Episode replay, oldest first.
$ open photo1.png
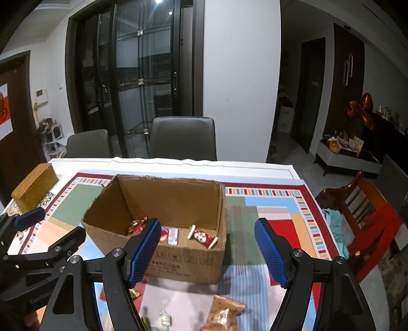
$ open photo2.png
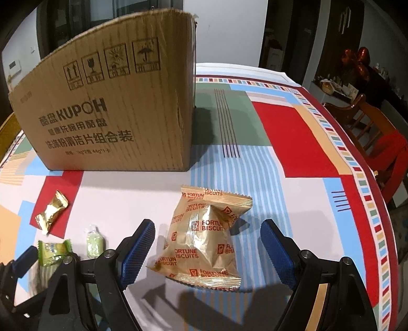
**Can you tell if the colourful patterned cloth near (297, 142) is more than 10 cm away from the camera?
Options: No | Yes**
Yes

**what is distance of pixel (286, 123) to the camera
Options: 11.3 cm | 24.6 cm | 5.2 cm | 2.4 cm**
24.6 cm

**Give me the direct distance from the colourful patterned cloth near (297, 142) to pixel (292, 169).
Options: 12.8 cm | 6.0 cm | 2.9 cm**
6.0 cm

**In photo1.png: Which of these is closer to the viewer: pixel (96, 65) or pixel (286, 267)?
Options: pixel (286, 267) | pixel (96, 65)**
pixel (286, 267)

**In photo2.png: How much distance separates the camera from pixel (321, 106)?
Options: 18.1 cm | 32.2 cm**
32.2 cm

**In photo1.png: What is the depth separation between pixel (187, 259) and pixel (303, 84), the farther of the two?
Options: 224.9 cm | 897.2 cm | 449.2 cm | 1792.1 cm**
224.9 cm

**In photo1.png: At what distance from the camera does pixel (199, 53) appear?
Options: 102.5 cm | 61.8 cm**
102.5 cm

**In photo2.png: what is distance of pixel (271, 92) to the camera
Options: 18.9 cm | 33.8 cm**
33.8 cm

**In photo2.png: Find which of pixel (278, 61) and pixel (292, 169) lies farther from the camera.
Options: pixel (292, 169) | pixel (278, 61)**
pixel (278, 61)

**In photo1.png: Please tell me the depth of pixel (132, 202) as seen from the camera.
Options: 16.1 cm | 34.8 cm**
34.8 cm

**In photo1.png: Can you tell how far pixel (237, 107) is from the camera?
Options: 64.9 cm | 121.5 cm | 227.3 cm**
121.5 cm

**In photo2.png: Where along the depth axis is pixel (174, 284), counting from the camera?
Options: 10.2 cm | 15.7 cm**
10.2 cm

